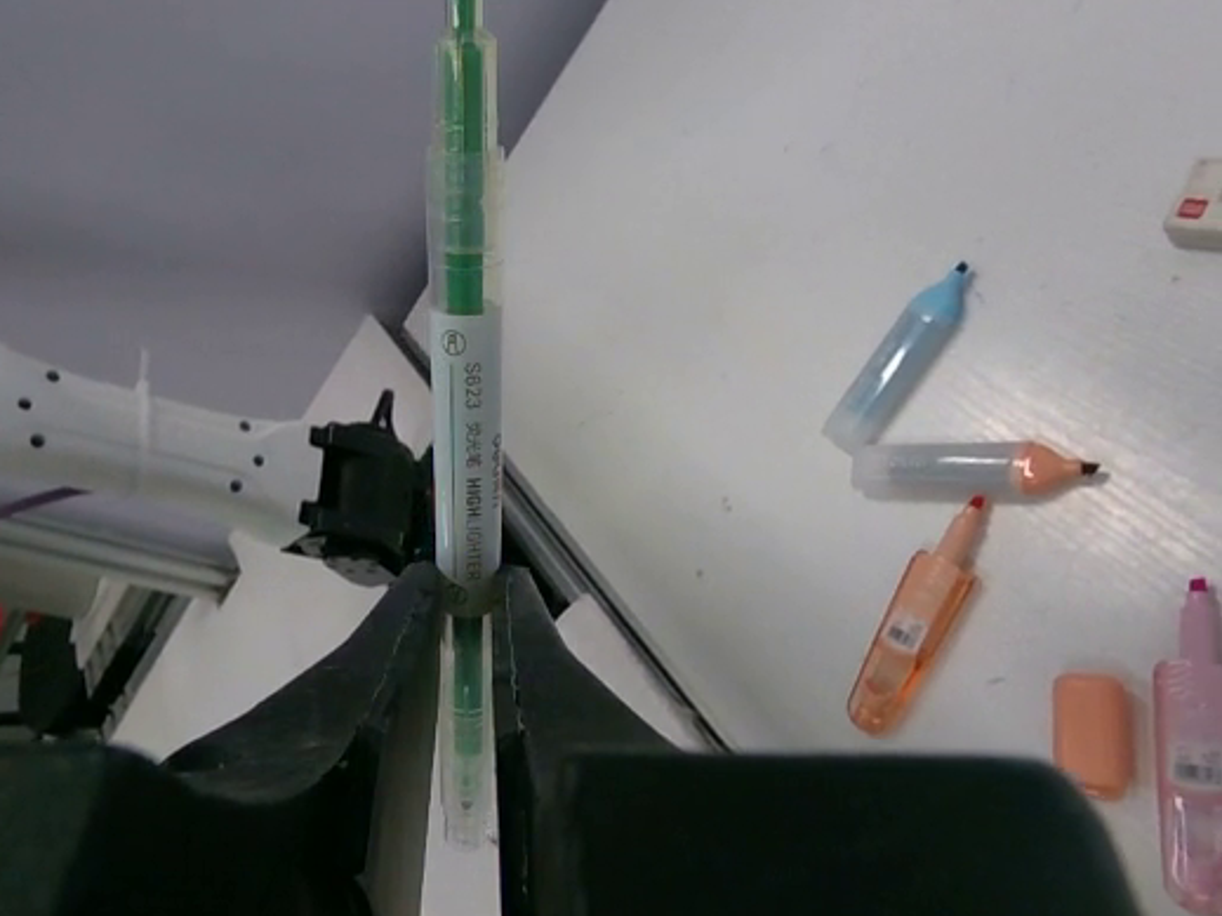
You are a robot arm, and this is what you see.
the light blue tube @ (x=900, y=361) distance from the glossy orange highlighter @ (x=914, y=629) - 13 centimeters
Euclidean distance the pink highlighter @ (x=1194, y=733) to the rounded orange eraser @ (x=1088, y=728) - 3 centimeters
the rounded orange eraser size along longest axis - 4 centimeters
